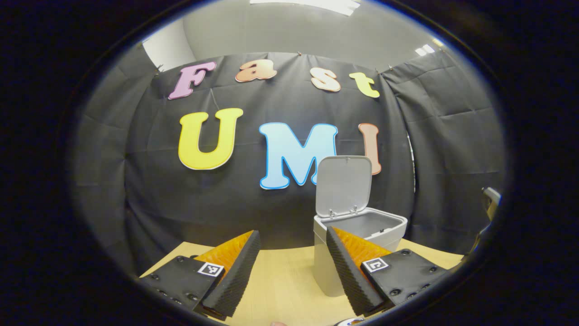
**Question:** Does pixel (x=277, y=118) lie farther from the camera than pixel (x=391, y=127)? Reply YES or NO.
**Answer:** NO

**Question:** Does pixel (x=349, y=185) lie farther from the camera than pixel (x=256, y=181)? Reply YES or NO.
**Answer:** NO

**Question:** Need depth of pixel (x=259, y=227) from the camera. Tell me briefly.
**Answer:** The camera is 67.1cm from pixel (x=259, y=227).

